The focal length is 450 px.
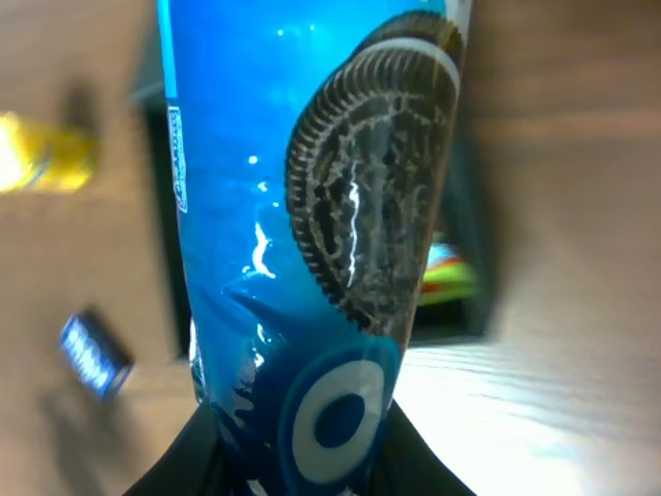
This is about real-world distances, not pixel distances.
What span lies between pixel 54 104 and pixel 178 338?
27.7cm

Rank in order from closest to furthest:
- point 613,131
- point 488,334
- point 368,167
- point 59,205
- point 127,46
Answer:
point 368,167, point 613,131, point 488,334, point 127,46, point 59,205

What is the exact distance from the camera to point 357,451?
0.210 ft

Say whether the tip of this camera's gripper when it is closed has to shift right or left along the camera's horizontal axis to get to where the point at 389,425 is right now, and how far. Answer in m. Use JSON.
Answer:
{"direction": "right", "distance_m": 0.018}

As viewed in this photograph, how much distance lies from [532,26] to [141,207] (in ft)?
1.08

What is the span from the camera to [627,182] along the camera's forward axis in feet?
0.84

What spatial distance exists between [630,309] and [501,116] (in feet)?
0.43

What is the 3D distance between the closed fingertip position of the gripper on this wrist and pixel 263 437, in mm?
35

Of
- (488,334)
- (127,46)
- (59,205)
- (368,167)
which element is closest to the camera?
(368,167)

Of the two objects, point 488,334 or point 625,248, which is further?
point 488,334

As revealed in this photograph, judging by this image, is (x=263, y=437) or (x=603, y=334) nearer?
(x=263, y=437)

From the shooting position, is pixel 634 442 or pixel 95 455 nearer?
pixel 634 442

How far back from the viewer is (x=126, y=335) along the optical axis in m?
0.41

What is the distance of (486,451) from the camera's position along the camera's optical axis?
0.30 meters

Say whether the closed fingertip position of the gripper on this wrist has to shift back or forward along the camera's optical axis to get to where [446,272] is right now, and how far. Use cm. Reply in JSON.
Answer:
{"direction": "forward", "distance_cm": 17.0}

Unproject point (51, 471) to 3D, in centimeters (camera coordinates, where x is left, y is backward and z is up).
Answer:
(31.5, -47.5, -25.3)

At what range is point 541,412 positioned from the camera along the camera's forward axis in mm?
282

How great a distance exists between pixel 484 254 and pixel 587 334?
0.07 m

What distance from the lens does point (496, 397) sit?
29.1 centimetres

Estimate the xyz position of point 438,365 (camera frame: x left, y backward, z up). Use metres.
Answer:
(-0.071, -0.304, -0.078)

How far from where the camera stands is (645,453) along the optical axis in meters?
0.26

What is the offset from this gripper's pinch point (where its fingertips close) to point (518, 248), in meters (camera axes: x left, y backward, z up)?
(-0.122, -0.186, 0.034)

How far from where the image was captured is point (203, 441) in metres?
0.07

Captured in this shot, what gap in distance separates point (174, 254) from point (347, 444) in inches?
13.85

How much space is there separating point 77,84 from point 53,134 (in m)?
0.07

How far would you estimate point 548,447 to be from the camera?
0.925 feet

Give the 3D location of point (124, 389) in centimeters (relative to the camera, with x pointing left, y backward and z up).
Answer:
(20.1, -42.0, -13.8)
